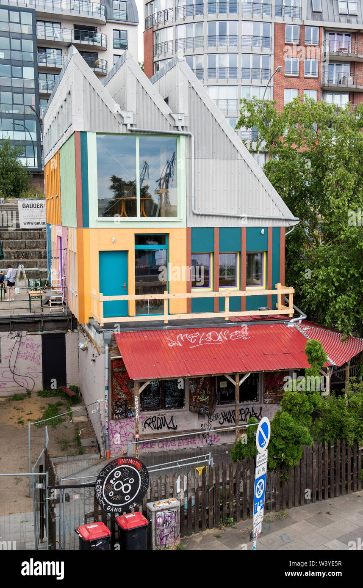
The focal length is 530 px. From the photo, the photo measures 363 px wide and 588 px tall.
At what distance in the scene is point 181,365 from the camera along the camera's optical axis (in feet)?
46.3

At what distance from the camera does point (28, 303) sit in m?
23.3

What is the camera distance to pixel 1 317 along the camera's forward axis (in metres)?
20.0

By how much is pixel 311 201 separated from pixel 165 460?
36.9ft

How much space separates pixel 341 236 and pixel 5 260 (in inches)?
1047

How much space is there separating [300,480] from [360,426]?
2.10 m

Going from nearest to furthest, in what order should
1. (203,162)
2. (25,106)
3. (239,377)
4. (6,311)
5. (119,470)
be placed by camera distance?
(119,470), (239,377), (203,162), (6,311), (25,106)

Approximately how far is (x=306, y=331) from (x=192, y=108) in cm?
811

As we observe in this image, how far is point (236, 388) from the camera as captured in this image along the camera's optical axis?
14.8 m

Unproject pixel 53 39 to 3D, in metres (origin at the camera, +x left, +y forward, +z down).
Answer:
(14.67, 60.97, -29.08)

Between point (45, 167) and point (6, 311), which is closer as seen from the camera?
point (6, 311)

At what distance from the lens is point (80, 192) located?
54.7ft

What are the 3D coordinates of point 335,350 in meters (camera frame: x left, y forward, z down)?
(-4.54, 15.71, 1.68)

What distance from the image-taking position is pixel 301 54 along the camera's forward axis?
49.1 meters

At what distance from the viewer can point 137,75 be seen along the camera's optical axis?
1659cm

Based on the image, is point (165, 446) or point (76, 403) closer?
point (165, 446)

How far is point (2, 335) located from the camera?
797 inches

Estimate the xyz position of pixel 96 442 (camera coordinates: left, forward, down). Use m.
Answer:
(2.59, 16.28, 4.53)

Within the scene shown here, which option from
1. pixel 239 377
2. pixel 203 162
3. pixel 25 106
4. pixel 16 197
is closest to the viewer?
pixel 239 377

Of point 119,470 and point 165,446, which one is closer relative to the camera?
point 119,470

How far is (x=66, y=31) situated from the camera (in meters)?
61.9

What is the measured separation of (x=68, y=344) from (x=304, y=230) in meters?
10.2
